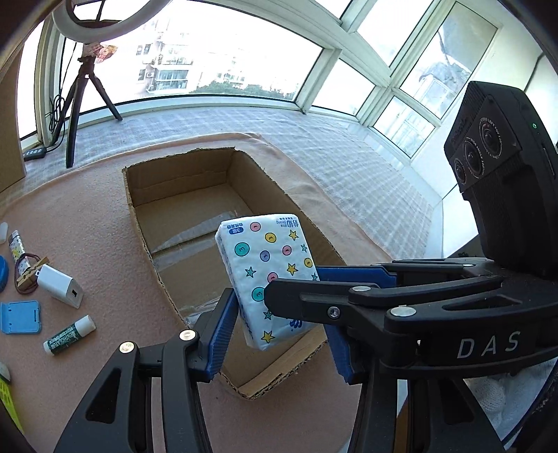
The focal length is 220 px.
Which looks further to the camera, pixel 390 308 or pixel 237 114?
pixel 237 114

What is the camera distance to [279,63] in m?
0.617

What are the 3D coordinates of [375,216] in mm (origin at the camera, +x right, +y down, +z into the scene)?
(242, -49, 507)

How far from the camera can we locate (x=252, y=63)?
55.6 cm

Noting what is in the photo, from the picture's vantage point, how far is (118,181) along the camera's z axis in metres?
0.260

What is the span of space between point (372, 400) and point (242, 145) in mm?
491

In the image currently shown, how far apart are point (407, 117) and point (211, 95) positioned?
1.364 metres

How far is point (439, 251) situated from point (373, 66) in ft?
3.419

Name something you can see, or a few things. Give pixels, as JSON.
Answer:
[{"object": "tissue pack", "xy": [269, 275]}, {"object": "box", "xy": [137, 221]}]

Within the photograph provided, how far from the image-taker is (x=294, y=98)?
82.8 centimetres

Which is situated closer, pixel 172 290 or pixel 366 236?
pixel 172 290

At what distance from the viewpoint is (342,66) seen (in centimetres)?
81.2

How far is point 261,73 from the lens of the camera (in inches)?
23.97

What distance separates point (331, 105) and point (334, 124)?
9.00 inches

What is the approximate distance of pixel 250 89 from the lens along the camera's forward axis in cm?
64.8

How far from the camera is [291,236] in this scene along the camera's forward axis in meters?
0.126

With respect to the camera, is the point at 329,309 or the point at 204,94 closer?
the point at 329,309

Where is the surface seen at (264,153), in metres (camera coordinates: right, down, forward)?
(-0.034, -0.184, 0.458)
